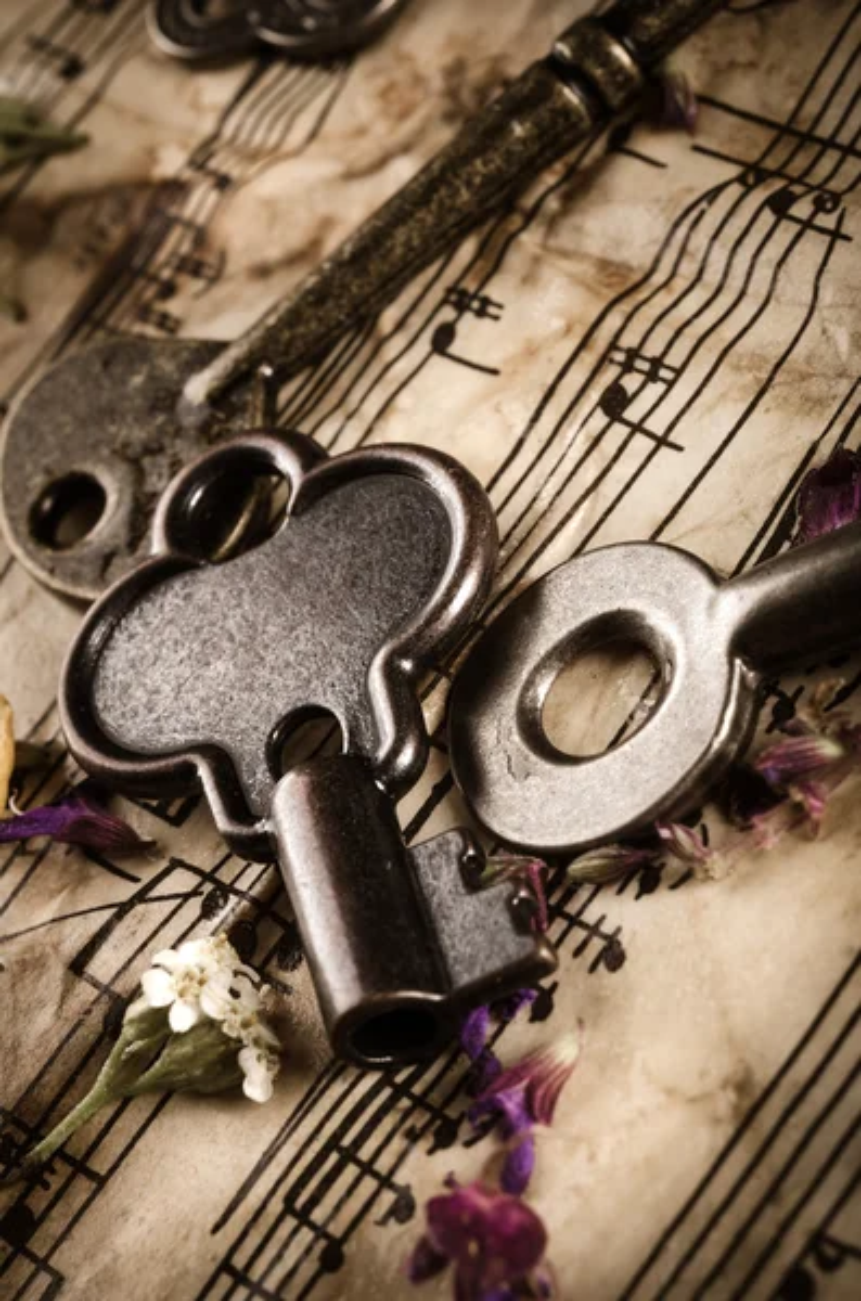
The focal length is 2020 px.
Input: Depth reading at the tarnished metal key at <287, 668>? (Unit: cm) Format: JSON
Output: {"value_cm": 11.7}
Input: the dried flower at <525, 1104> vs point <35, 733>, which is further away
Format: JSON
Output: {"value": "point <35, 733>"}
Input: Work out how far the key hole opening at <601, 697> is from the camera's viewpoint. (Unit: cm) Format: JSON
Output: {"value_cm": 11.7}
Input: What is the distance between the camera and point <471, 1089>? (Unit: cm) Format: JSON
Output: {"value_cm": 11.2}
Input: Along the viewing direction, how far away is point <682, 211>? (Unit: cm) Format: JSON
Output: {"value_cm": 13.3}
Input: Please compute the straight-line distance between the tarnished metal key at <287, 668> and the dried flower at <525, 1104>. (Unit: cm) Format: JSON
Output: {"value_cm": 2.8}
